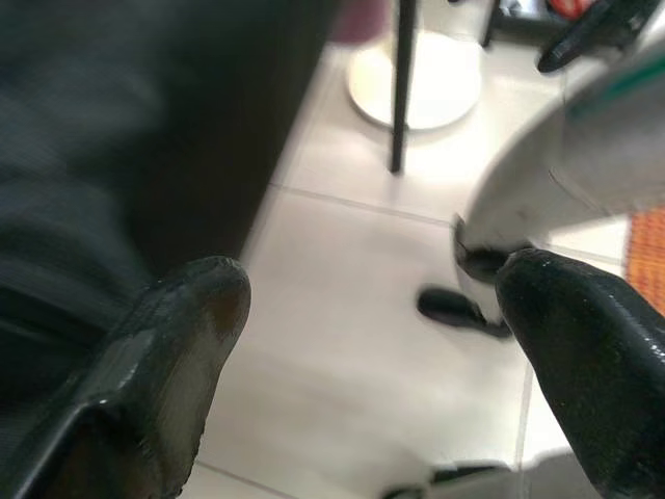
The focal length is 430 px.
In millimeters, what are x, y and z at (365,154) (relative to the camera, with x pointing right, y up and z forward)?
(62, 191, 893)

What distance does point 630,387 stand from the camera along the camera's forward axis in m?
0.061

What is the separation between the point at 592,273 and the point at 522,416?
2.283 ft

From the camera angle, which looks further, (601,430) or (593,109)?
(593,109)

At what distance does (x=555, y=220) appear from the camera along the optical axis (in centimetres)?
32.5

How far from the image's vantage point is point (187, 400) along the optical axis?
0.070m

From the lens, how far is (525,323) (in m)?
0.092

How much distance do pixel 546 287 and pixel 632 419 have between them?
0.028 m

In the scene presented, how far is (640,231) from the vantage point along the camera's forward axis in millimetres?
819

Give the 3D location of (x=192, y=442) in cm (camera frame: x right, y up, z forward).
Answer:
(-2.5, -3.5, 7.5)

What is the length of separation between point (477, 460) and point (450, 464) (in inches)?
1.65

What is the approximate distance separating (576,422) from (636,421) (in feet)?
0.048

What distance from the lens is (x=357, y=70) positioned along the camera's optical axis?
0.918 metres

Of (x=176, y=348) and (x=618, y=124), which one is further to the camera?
(x=618, y=124)

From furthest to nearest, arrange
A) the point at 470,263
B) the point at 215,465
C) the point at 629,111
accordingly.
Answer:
the point at 215,465 → the point at 470,263 → the point at 629,111

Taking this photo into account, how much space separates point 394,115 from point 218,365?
722 millimetres

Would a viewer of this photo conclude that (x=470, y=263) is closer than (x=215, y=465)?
Yes

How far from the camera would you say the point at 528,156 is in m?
0.309

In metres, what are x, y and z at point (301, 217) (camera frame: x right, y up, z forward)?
(-0.068, 0.055, 0.854)

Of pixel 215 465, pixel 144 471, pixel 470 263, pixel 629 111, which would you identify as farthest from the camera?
pixel 215 465

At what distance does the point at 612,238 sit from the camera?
77.4cm

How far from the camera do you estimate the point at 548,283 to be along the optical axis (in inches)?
3.26

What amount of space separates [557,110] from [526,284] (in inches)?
9.52
